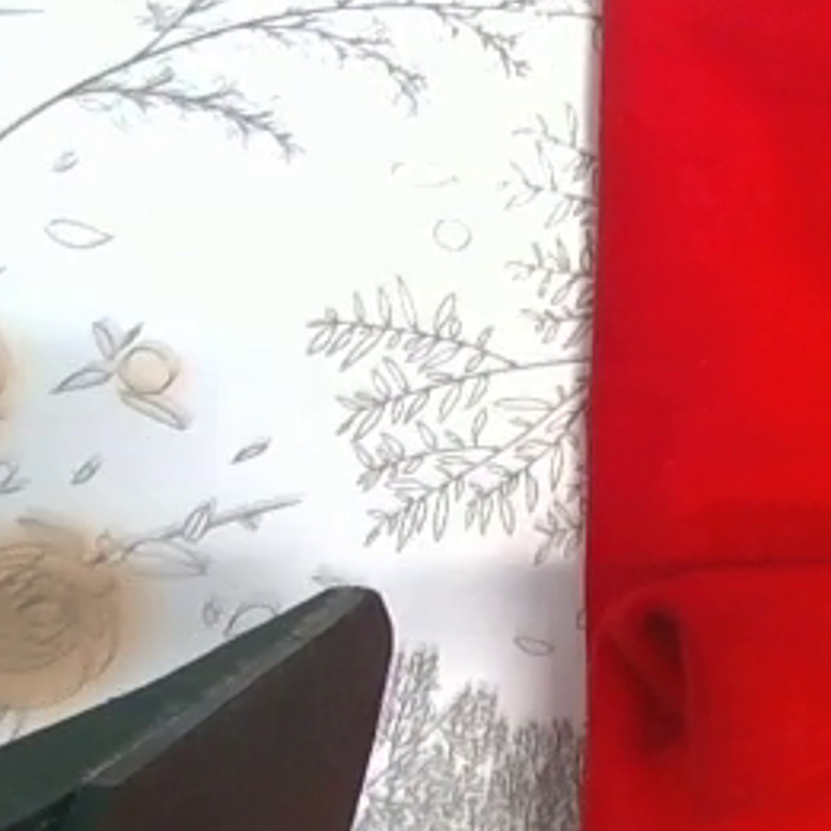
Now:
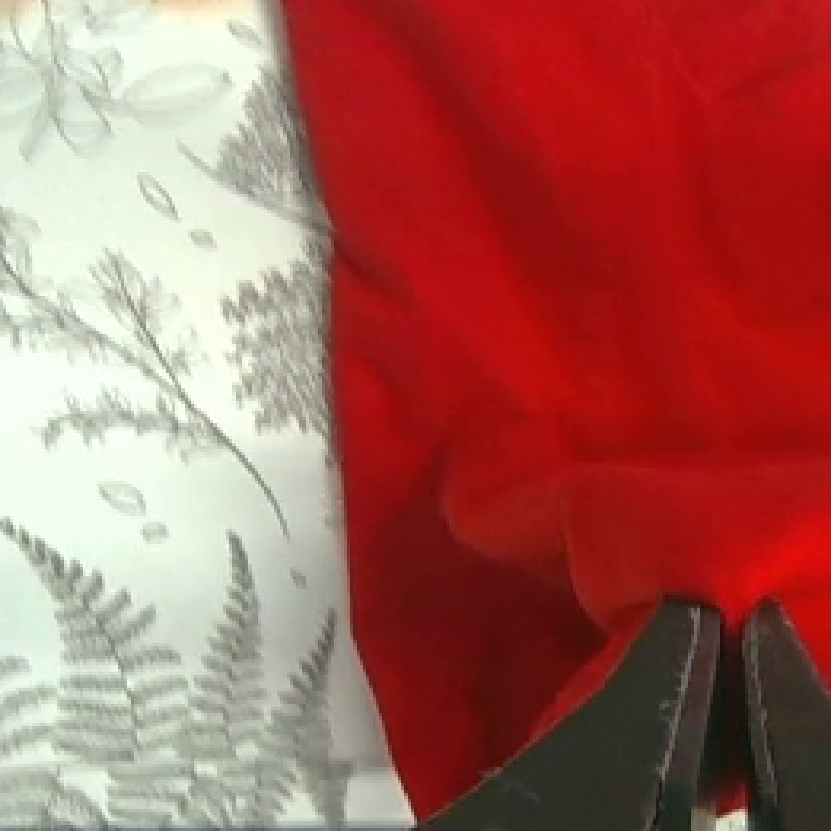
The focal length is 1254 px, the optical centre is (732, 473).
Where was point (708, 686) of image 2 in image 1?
on the gripper
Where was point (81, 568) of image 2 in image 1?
out of view
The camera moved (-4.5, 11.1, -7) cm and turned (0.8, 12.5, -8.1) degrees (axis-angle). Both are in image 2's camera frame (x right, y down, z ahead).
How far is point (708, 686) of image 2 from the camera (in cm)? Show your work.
Match in image 1: it moves with the camera, so can't triangulate
Estimated depth: about 11.4 cm
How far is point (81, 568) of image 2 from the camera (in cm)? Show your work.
Match in image 1: out of view, so can't triangulate
Estimated depth: about 24.1 cm
